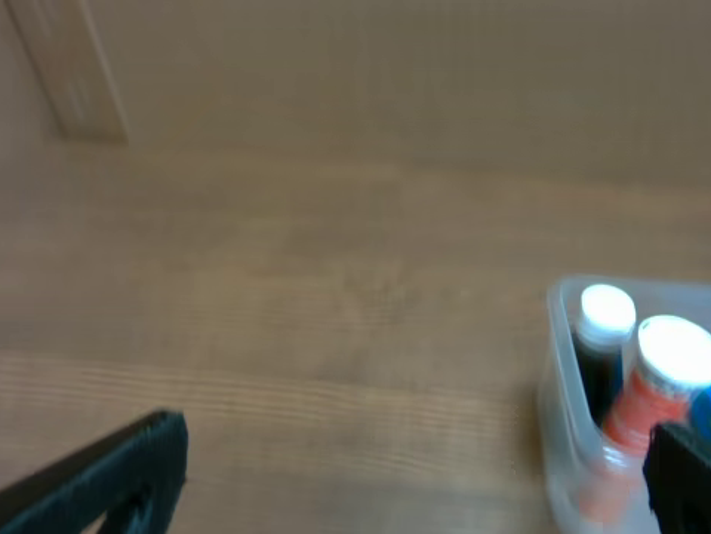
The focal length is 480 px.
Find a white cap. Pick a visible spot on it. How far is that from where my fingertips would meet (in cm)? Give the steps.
Where the fingertips would meet: pixel (411, 439), depth ≈ 9.5 cm
White cap: pixel (609, 313), depth ≈ 25.5 cm
Ahead = object depth − fingertip depth = 25.5 − 9.5 = 16.0 cm
Right of the fingertips ≈ 10.3 cm
Down from the fingertips ≈ -1.0 cm
Straight-line distance = √(ahead² + right² + down²) = √(16.0² + 10.3² + (-1.0)²) = 19.1 cm
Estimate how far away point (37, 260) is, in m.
0.44
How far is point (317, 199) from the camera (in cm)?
55.8
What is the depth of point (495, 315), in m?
0.42
